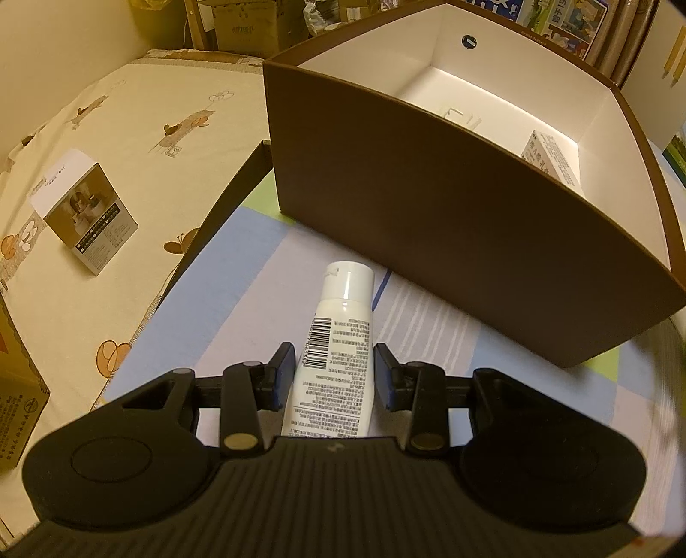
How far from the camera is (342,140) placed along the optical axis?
14.1cm

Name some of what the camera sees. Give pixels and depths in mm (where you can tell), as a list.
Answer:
- white carton (553, 159): 231 mm
- grey-and-white carton (86, 215): 412 mm
- tall brown box (429, 215): 149 mm
- cardboard box (17, 386)
- white tube (339, 344): 138 mm

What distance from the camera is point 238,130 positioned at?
2.271ft

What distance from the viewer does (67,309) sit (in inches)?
17.64

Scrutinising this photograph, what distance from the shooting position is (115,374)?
0.160 meters

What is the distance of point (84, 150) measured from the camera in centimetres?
67.6

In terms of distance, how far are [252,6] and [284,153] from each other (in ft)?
3.250

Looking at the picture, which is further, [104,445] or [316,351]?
[316,351]

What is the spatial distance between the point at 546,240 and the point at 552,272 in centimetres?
2.1

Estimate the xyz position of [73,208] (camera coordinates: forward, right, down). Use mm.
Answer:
(380, -427, -103)

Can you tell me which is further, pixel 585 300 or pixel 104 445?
pixel 585 300

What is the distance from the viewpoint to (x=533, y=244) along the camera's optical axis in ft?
0.405

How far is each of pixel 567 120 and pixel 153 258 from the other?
0.696 meters

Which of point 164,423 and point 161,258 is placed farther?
point 161,258

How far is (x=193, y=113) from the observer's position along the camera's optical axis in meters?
0.735

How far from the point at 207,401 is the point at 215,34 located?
4.091 ft

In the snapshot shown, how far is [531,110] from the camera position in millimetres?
331

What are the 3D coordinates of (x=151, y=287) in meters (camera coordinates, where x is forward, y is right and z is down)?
(0.485, -0.317, 0.027)
